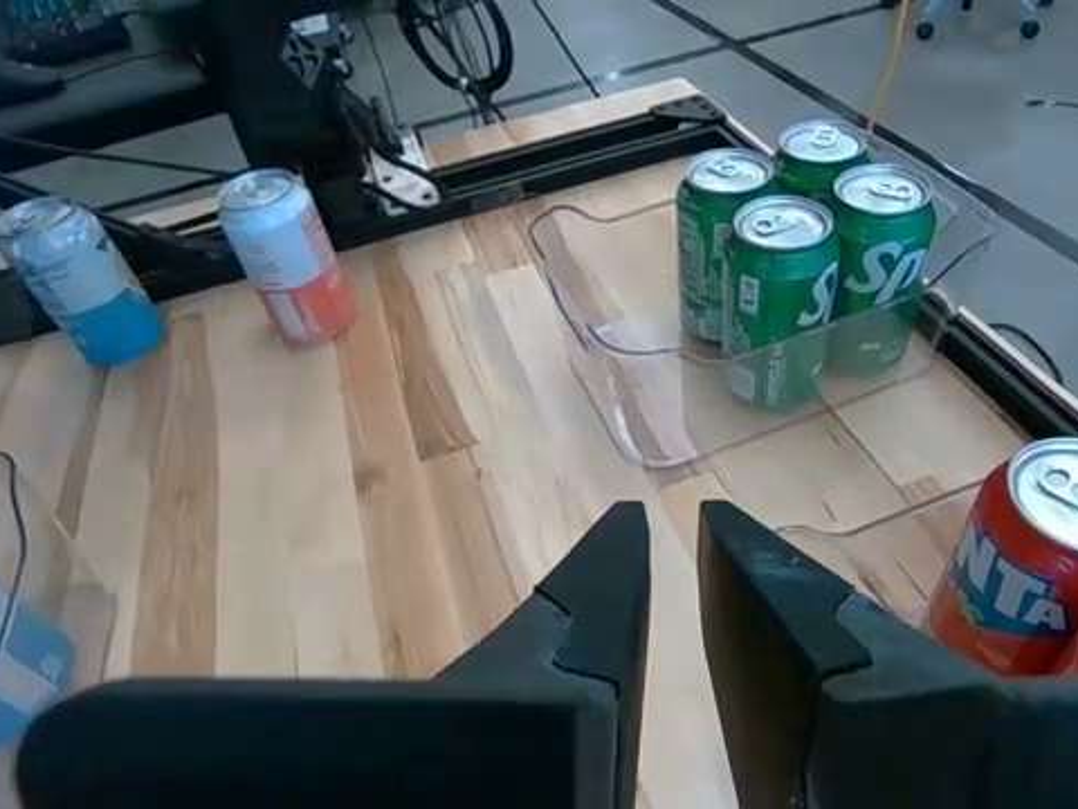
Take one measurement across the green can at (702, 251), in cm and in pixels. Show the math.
Actual span ≈ 12.0 cm
Edge pixels: (680, 320), (737, 149)
Span in the image = √((737 - 680)² + (320 - 149)²) = 180 px
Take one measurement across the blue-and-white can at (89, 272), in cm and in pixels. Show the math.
Actual span ≈ 6.2 cm
Edge pixels: (43, 304), (117, 254)
Span in the image = √((117 - 43)² + (304 - 254)²) = 89 px
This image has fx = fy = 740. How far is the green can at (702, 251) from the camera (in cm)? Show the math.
Distance from the camera = focal length · actual span / span in the image = 740 · 12.0 / 180 = 49.3 cm
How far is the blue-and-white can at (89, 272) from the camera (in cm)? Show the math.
Distance from the camera = focal length · actual span / span in the image = 740 · 6.2 / 89 = 51.6 cm
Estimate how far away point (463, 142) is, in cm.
79.0
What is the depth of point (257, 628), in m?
0.406
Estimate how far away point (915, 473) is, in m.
0.435
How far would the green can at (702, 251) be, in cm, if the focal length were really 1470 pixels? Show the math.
Distance from the camera = focal length · actual span / span in the image = 1470 · 12.0 / 180 = 98.0 cm
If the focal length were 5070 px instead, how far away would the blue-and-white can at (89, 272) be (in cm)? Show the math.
Distance from the camera = focal length · actual span / span in the image = 5070 · 6.2 / 89 = 353.2 cm
